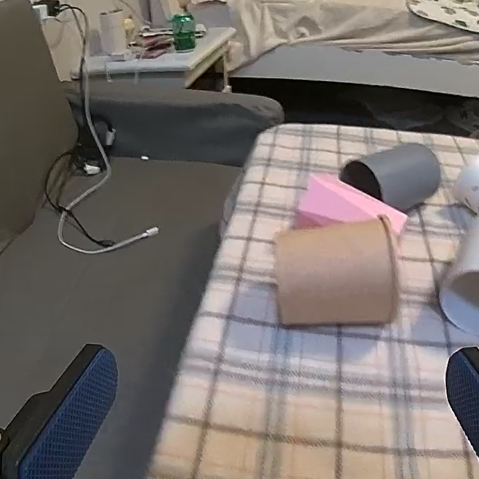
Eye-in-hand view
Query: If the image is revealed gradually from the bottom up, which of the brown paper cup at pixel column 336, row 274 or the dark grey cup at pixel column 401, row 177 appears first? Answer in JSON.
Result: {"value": "the brown paper cup"}
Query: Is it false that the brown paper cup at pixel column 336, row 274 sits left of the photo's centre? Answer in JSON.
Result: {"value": "yes"}
